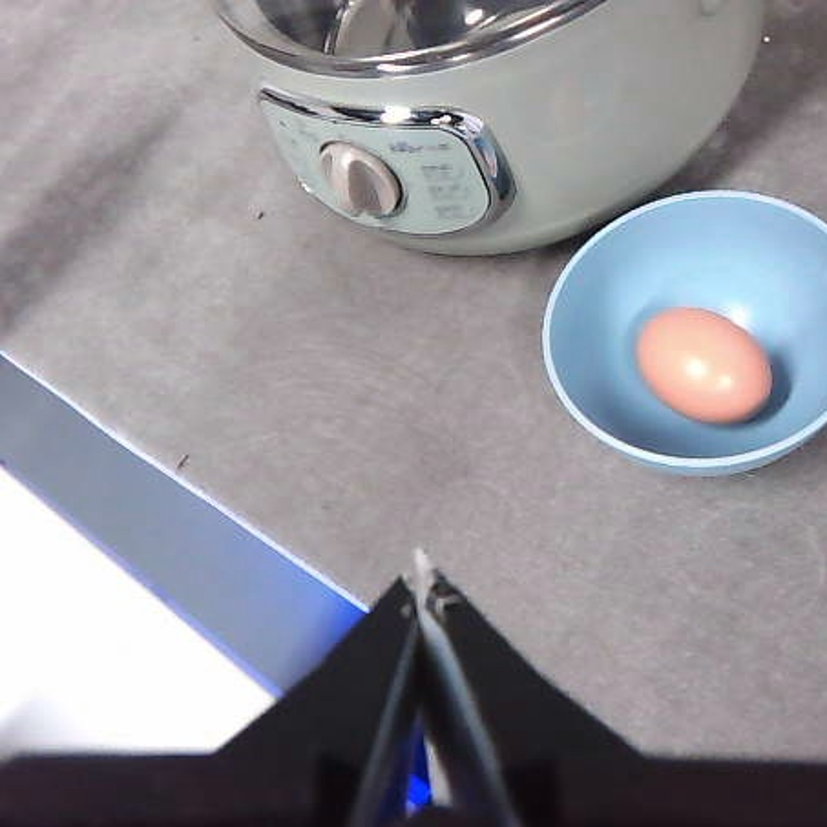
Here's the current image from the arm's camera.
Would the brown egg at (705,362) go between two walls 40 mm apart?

Nope

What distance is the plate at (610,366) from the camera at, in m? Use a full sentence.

Looking through the camera, the plate at (610,366) is about 0.363 m away.

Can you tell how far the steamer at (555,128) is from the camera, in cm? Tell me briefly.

The steamer at (555,128) is at a depth of 33.0 cm.

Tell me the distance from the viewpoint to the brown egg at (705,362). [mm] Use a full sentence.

The brown egg at (705,362) appears at a camera distance of 332 mm.

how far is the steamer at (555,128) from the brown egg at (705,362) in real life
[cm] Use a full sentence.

The real-world distance between the brown egg at (705,362) and the steamer at (555,128) is approximately 11.1 cm.

